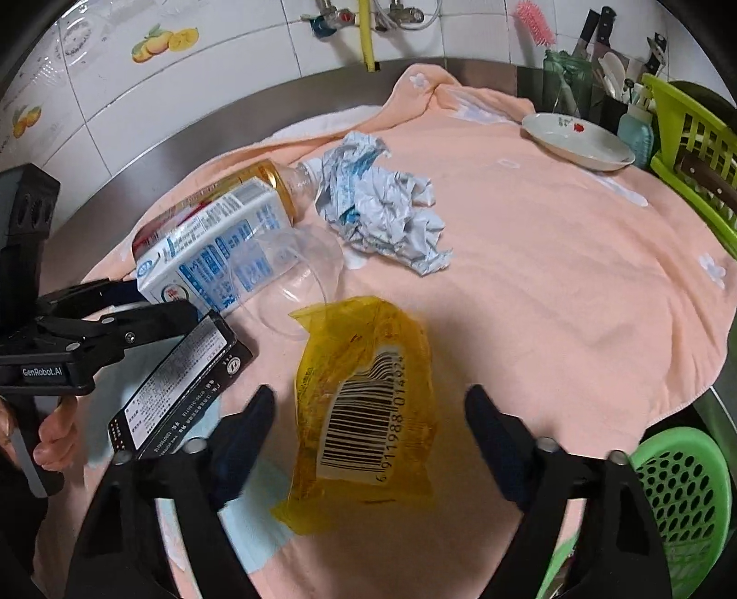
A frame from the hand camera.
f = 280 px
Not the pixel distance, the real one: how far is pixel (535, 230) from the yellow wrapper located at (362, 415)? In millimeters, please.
Somewhere around 196 millimeters.

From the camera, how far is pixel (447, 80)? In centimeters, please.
38.2 centimeters from the camera.

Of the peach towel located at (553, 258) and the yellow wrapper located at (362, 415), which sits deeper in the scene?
I think the peach towel.

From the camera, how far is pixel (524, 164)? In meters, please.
Pixel (524, 164) sits about 0.257 meters away.

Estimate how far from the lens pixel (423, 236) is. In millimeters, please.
165 millimeters or so.

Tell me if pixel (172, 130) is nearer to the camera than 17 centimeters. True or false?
false

